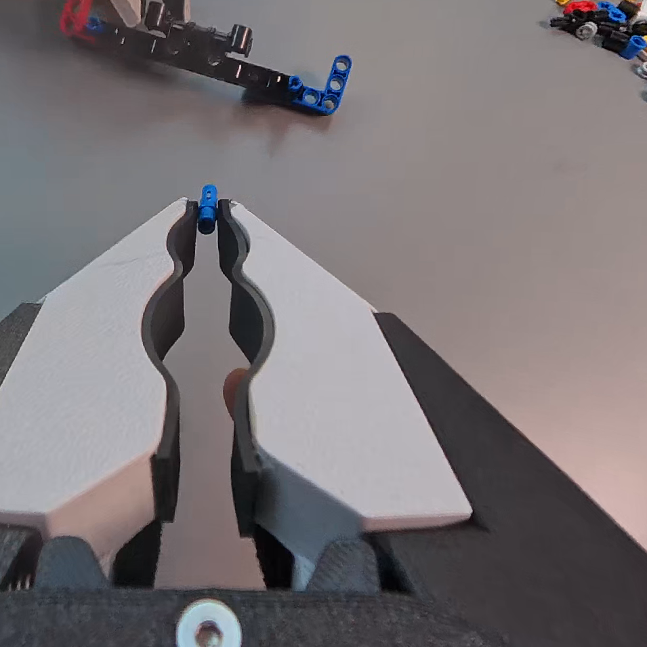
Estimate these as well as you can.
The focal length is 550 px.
[request] If you stretched a string from point 240,117 straight to point 285,129, how long would it be? Tell me briefly.
[reply] Just about 1.9cm.
[request] At what distance from the camera does point 285,129 appear? Tell me briefly.
[reply] Depth: 21.5cm.
[request] From this vantage point, how far off is point 16,91? Answer in a sentence.
[reply] It's roughly 18.8cm from the lens.
[request] closer one? point 422,282 / point 269,629
Tell me briefly.
[reply] point 269,629
